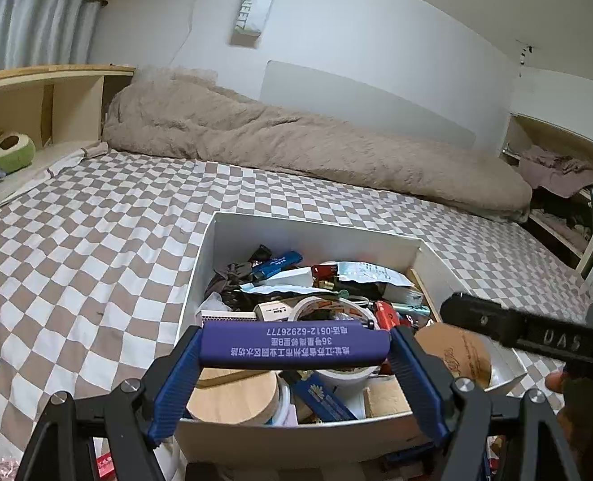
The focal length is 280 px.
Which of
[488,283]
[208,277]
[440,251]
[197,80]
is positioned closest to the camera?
[208,277]

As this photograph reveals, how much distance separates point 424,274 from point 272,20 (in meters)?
1.17

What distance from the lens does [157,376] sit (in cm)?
7.4

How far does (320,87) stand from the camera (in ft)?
3.54

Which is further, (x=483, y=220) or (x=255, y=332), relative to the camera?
(x=483, y=220)

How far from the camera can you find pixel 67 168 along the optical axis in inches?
21.83

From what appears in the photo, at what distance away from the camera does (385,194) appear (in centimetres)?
95.6

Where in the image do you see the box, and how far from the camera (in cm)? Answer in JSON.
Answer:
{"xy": [316, 229], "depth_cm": 36.3}

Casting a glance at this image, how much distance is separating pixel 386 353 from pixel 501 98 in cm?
180.4

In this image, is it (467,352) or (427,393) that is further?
(467,352)

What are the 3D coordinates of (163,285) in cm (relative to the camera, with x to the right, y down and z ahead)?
(-18.7, 6.1, 35.1)

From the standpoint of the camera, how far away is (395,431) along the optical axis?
0.497ft

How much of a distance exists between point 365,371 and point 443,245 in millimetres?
606

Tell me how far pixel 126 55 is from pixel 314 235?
4.141 ft

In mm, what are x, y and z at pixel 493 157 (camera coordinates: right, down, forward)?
(1108, -487, 1214)

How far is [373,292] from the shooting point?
33.2 cm

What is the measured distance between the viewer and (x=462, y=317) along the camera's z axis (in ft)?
0.47

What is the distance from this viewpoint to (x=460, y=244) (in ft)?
2.37
